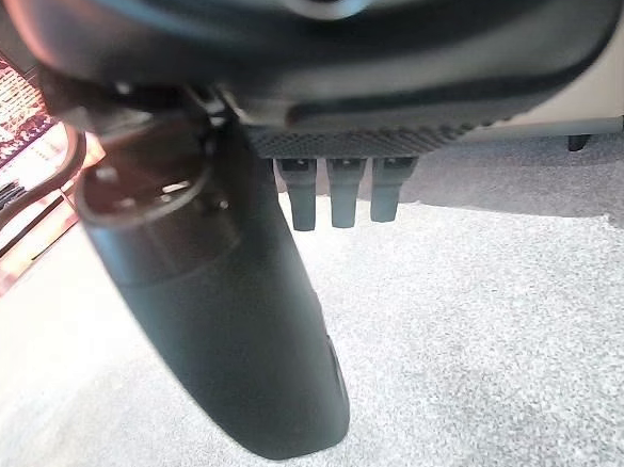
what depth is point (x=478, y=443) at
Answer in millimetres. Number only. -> 355
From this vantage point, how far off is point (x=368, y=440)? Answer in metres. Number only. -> 0.424
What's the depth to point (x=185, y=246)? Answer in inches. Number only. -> 2.5
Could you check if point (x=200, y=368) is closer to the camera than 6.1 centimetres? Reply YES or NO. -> NO
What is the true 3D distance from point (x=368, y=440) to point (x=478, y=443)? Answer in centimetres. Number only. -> 13.8
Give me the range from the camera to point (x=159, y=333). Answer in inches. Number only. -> 2.8
